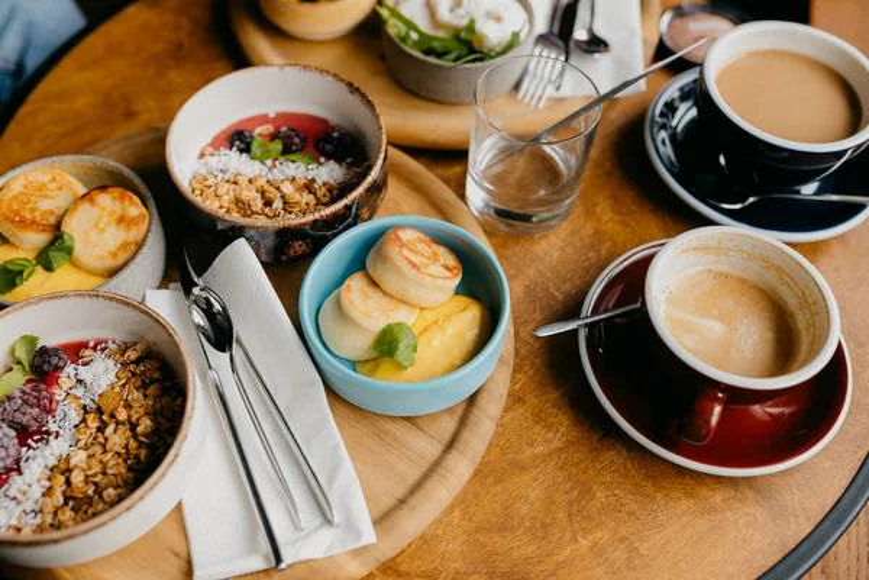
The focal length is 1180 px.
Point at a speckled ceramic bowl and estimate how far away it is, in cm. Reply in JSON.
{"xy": [268, 100], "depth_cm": 78.0}
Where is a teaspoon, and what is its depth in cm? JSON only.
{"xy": [225, 344], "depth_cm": 68.3}
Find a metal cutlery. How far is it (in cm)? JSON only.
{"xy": [236, 444], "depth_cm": 63.4}
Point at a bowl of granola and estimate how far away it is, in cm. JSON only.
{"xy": [280, 158], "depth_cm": 75.8}
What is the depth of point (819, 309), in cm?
64.5
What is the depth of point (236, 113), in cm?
77.7
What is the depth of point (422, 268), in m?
0.654
